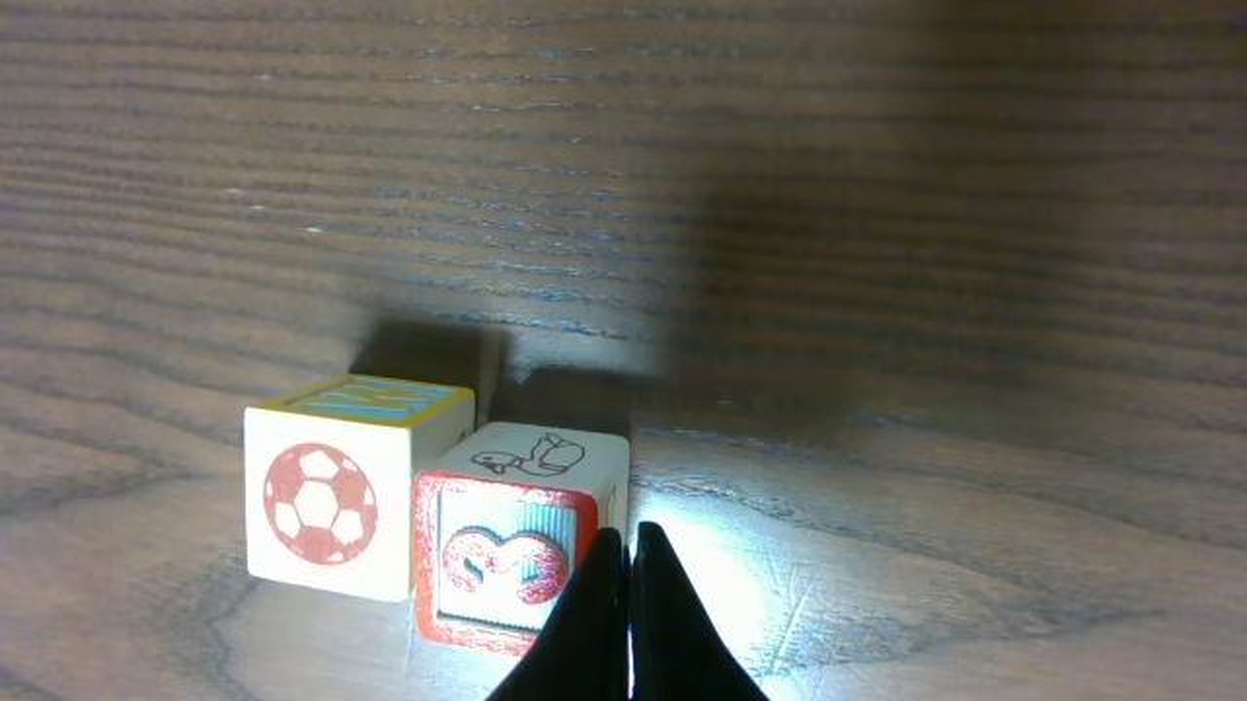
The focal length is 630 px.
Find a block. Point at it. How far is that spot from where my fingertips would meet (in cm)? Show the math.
Where the fingertips would meet: at (616, 579), depth ≈ 9.5 cm
Block: at (343, 437), depth ≈ 10.2 cm
Ahead = object depth − fingertip depth = 10.2 − 9.5 = 0.7 cm
Right of the fingertips ≈ -4.4 cm
Down from the fingertips ≈ -2.0 cm
Total distance = √(ahead² + right² + down²) = √(0.7² + (-4.4)² + (-2.0)²) = 4.9 cm
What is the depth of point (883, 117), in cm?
10.8
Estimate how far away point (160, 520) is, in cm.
14.7
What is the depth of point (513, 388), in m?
0.13
